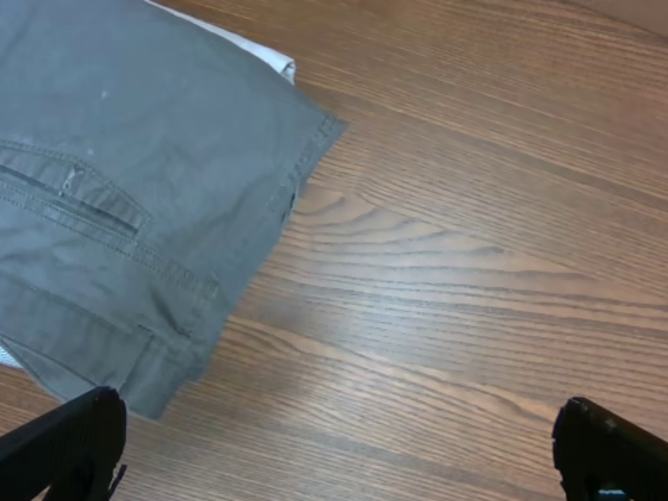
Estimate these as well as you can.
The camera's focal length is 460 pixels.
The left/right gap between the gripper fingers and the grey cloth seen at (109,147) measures 160 mm left.
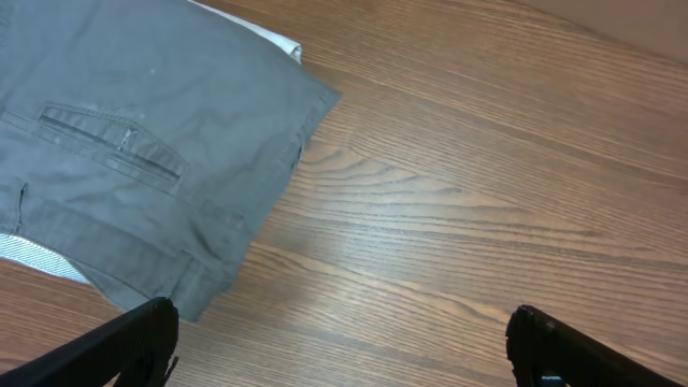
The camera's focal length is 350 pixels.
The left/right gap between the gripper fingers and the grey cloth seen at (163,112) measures 161 mm left.
